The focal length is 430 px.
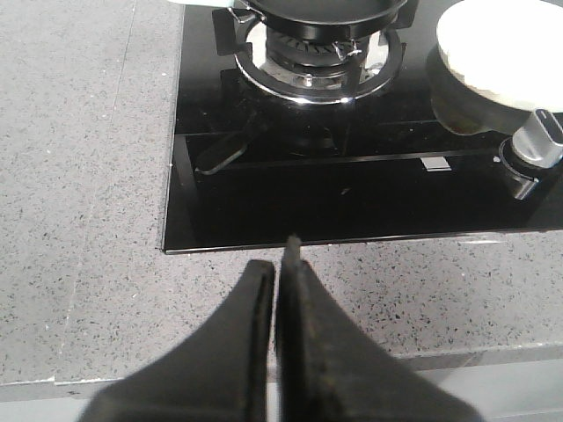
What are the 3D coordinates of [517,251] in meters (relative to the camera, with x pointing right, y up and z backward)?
(0.178, -0.045, -0.330)

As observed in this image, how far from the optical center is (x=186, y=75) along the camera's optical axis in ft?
1.482

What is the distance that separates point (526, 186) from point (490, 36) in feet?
0.693

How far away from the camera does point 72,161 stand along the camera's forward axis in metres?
0.379

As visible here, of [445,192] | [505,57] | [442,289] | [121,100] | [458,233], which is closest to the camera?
[442,289]

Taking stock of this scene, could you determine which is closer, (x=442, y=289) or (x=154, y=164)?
(x=442, y=289)

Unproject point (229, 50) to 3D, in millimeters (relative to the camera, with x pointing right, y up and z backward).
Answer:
(-55, 145, -446)

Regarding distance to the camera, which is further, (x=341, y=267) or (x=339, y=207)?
(x=339, y=207)

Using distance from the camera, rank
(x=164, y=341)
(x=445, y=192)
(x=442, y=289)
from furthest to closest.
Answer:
(x=445, y=192), (x=442, y=289), (x=164, y=341)

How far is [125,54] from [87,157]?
0.150m

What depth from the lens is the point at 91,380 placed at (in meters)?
0.272

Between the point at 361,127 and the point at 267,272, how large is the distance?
311mm

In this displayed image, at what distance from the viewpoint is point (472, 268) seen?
0.321 m

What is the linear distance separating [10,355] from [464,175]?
0.364 m

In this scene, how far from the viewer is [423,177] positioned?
37.1 cm

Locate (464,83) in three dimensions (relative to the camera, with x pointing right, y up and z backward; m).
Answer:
(0.176, 0.104, -0.419)

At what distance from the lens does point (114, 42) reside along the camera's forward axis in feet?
1.591

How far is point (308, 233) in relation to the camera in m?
0.335

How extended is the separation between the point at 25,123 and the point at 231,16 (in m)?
0.218

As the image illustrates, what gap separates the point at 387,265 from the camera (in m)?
0.321

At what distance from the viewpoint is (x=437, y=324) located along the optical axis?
295 mm

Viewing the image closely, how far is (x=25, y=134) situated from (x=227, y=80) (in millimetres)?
194

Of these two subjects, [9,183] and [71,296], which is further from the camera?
[9,183]
